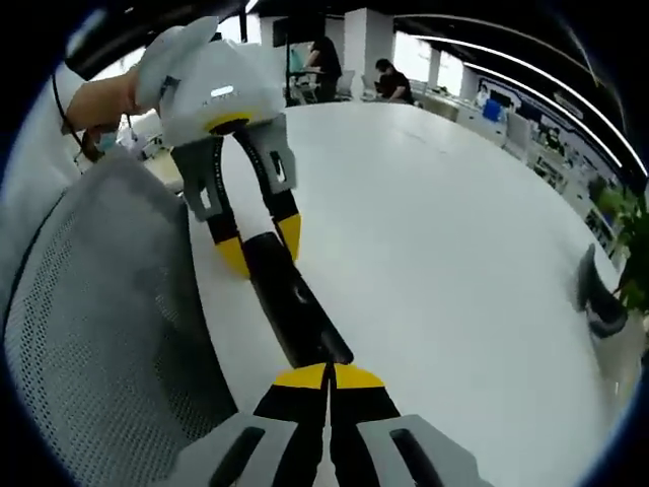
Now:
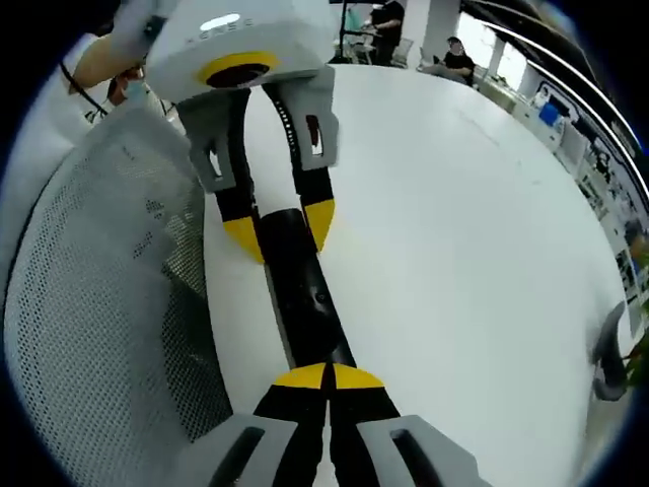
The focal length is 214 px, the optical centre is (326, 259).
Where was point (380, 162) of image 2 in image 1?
[336, 185]
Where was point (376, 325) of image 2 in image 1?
[356, 308]
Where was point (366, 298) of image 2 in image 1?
[343, 289]
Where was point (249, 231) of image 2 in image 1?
[236, 249]
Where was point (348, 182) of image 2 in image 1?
[311, 204]
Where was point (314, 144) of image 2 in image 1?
[278, 173]
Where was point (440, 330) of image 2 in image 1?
[414, 303]
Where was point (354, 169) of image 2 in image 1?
[314, 194]
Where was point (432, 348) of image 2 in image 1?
[411, 319]
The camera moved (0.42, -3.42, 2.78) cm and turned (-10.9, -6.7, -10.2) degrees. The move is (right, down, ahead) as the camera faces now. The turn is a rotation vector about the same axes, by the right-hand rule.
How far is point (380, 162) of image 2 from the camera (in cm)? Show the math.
Same point in image 1: (336, 185)
Lens distortion: too large to triangulate
Depth ~ 23.3 cm
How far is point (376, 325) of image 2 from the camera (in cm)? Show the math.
Same point in image 1: (356, 308)
Lens distortion: small
Without the rotation = (356, 308) rotated by (10.9, 6.7, 10.2) degrees = (375, 274)
Parallax in y = 274 - 325 = -51 px
Pixels from centre = 274 - 259 = 15 px
Depth = (focal length * move down - pixels from centre * move ahead) / parallax = (214 * (-3.42) - 15 * 2.78) / (-51) = (-731.88 - 41.7) / (-51) = -773.58 / (-51) = 15.2 cm
